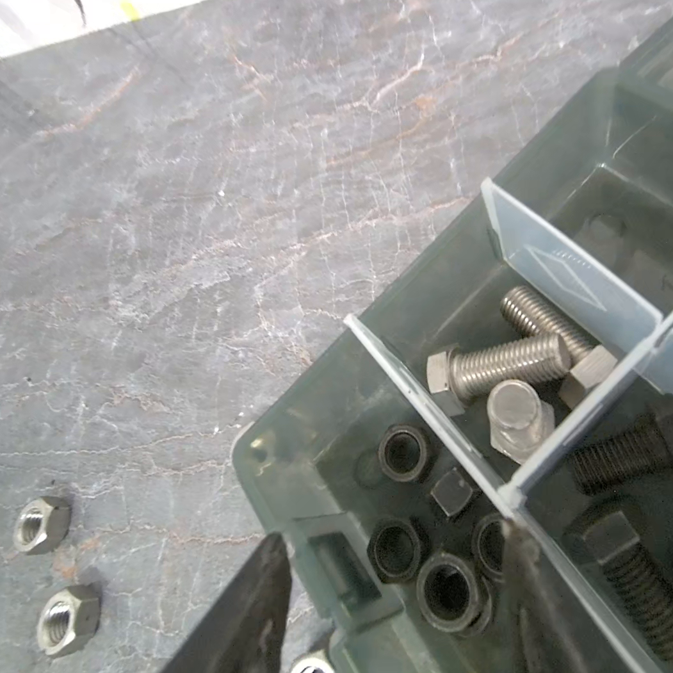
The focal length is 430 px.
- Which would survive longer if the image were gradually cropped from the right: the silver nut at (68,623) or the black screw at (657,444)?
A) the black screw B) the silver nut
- B
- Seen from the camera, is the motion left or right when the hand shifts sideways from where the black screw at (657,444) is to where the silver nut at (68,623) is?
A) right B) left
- B
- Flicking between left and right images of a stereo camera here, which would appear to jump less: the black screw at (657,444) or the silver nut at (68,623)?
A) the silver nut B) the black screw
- A
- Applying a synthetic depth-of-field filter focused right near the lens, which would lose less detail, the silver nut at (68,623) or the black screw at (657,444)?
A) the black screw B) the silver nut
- A
